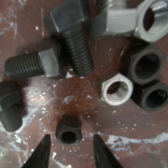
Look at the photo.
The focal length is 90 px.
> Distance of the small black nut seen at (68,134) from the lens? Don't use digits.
ninety-four millimetres
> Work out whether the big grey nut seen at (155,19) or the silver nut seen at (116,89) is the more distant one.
the silver nut
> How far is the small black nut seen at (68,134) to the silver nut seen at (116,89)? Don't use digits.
sixty-two millimetres
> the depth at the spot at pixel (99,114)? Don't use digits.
ninety-nine millimetres
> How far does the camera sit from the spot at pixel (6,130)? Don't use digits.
seventy-four millimetres
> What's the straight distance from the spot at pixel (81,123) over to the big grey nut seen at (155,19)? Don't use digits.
ninety-seven millimetres
